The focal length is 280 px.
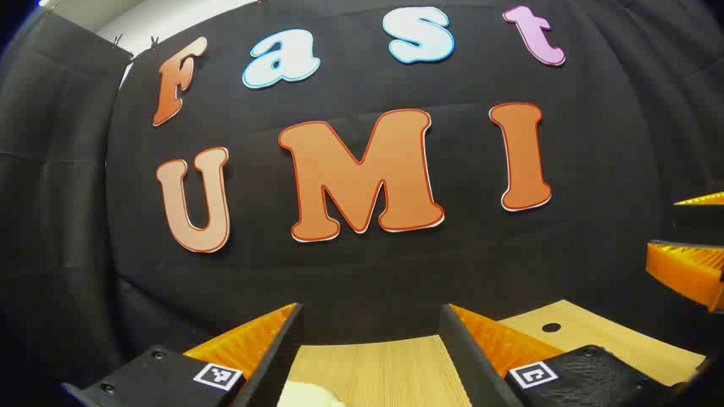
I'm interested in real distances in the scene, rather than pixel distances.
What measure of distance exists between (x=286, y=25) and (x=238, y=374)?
36.73 inches

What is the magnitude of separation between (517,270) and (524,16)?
0.97m

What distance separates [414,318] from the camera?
693mm

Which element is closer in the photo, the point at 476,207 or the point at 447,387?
the point at 447,387

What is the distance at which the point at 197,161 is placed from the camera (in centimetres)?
68.0

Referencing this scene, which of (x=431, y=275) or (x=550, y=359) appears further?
(x=431, y=275)

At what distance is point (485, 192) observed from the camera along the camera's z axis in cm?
65.4

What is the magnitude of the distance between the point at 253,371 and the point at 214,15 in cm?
116.1

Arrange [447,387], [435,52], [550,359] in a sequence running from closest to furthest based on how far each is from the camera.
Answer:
[550,359]
[447,387]
[435,52]

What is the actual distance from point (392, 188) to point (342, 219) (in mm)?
154

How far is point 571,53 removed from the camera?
606 mm

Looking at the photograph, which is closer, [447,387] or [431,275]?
[447,387]

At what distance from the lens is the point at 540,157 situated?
24.92 inches

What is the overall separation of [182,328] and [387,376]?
0.73 meters

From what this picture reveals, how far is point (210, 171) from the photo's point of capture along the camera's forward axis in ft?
2.23

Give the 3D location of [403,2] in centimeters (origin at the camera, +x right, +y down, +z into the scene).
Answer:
(12.6, -72.4, 62.8)

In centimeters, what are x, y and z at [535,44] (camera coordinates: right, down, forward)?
(56.7, -58.7, 60.6)

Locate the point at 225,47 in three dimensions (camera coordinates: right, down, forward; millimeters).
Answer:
(-457, -571, 664)

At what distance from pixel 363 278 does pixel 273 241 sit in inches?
10.29

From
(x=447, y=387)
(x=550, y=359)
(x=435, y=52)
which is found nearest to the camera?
(x=550, y=359)

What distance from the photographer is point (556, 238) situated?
25.44 inches

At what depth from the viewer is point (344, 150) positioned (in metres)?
0.66

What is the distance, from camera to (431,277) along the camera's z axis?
2.233 ft
